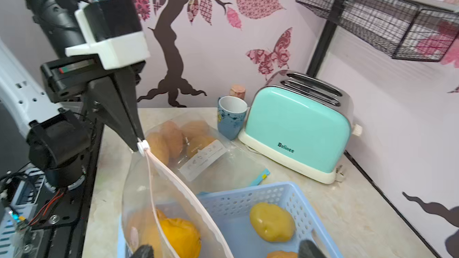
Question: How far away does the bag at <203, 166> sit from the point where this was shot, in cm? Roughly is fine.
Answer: About 53 centimetres

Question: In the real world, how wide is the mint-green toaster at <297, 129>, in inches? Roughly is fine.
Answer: About 9 inches

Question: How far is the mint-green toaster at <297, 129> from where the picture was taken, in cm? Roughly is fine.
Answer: About 57 centimetres

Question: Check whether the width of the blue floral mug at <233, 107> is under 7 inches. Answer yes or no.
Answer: Yes

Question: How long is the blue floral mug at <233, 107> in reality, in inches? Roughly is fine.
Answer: About 4 inches

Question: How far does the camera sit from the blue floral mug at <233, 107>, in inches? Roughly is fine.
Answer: About 26 inches

